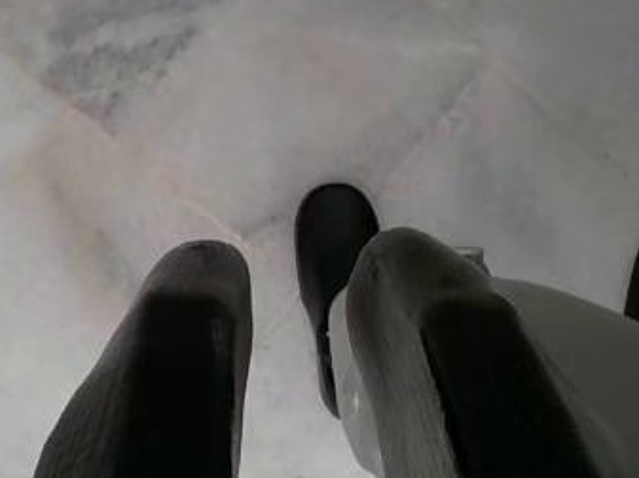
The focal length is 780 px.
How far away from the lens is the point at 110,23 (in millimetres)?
643

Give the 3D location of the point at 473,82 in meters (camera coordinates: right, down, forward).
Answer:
(0.127, -0.132, 0.658)

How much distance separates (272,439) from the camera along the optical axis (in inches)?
26.55

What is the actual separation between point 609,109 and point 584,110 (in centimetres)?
2.0

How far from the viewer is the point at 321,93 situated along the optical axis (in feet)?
2.146

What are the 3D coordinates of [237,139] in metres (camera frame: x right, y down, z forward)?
(-0.070, -0.085, 0.654)

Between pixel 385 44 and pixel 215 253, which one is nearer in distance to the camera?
pixel 215 253

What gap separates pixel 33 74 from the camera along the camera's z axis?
64.5cm

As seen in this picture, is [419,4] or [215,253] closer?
[215,253]

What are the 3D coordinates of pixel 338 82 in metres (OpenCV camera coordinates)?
(0.015, -0.132, 0.654)

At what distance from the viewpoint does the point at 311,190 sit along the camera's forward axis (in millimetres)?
659

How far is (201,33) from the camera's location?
646 mm

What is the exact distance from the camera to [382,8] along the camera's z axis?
651 millimetres

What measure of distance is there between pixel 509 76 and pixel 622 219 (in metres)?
0.153

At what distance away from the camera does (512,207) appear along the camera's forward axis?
2.190 feet

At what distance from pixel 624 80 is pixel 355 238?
26.0cm

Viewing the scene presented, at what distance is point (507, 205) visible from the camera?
667 millimetres

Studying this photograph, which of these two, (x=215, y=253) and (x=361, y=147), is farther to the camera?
(x=361, y=147)

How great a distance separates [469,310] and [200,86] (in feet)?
1.972

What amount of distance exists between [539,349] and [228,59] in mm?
605
